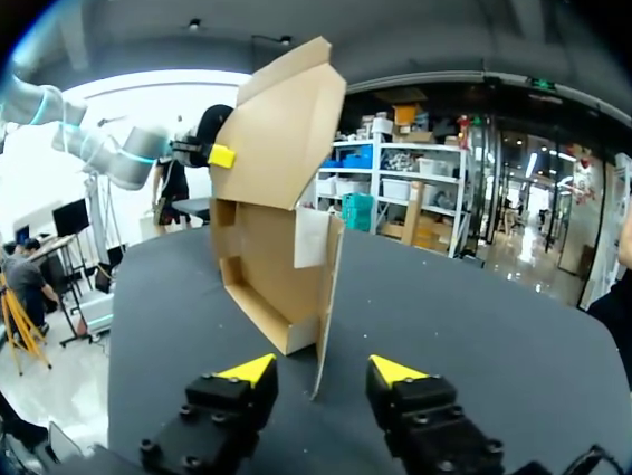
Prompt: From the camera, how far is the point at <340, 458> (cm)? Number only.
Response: 10.5

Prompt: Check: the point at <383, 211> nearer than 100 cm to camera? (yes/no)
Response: no

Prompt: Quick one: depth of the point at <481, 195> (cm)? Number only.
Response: 217.5

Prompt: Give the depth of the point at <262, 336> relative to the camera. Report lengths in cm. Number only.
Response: 24.1

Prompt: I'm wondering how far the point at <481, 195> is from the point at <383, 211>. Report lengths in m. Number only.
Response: 1.370

